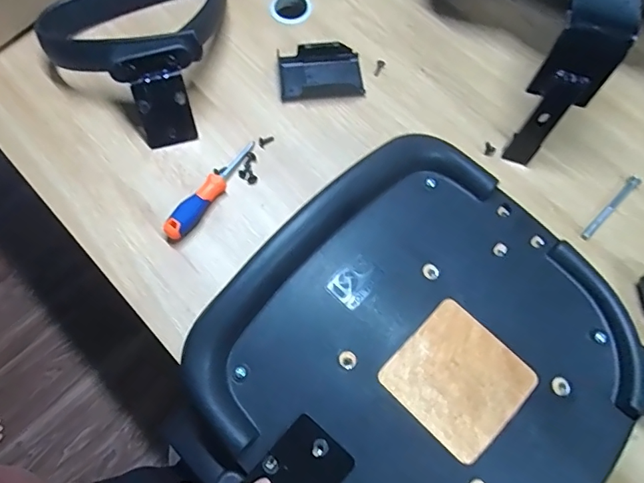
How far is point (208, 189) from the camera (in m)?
0.63
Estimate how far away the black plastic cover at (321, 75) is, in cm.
71.3
